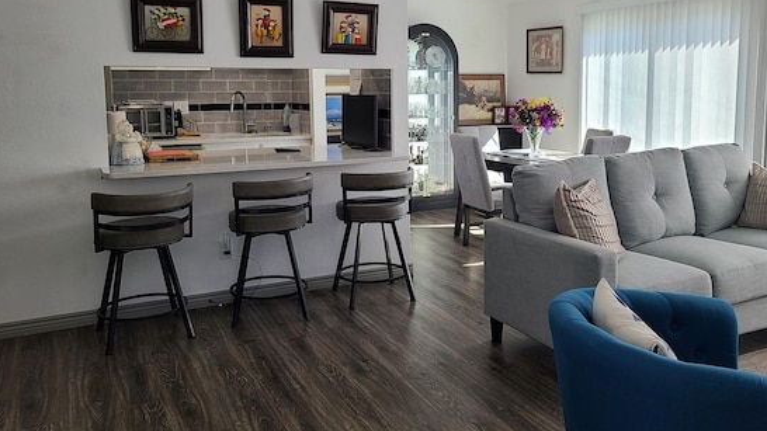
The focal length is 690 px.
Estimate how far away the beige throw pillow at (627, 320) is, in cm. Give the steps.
Edges: (599, 280), (676, 359)
True span ≈ 27.8 cm
Apparent span = √((676 - 599)² + (359 - 280)²) = 110 px
Distance = focal length · true span / apparent span = 690 · 27.8 / 110 = 174.4 cm
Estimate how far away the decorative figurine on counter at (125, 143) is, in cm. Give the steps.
Edges: (125, 120), (125, 165)
True span ≈ 27.2 cm
Apparent span = 165 - 120 = 45 px
Distance = focal length · true span / apparent span = 690 · 27.2 / 45 = 417.1 cm
